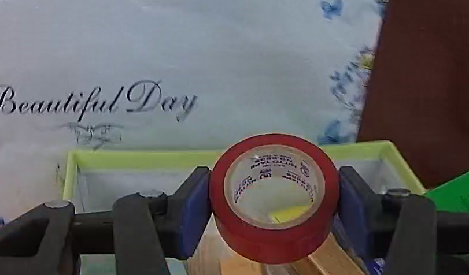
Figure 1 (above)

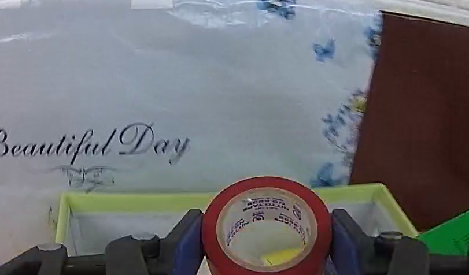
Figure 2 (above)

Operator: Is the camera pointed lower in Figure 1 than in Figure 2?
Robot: Yes.
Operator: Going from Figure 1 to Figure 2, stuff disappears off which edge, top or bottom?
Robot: Bottom.
